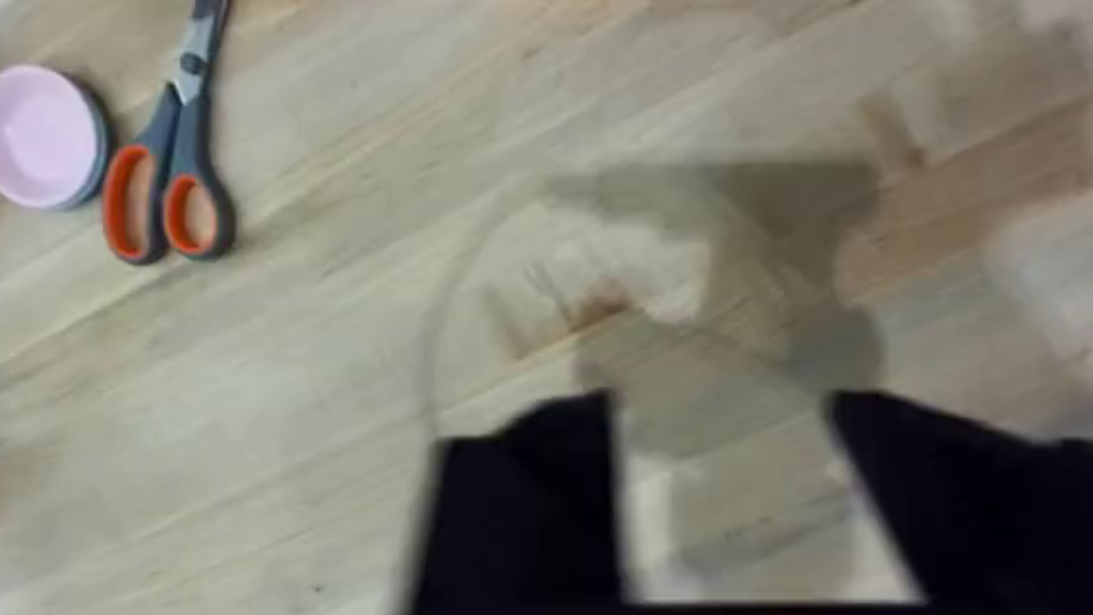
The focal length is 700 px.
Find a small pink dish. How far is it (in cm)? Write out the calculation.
Location: (35, 132)
Opposite edges: (39, 66), (39, 207)
Apparent size = 207 - 66 = 141 px
True size: about 8.0 cm
Depth = focal length * true size / apparent size = 700 * 8.0 / 141 = 39.7 cm
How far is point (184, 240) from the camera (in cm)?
41.1
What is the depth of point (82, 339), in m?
0.438
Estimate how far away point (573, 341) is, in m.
0.395
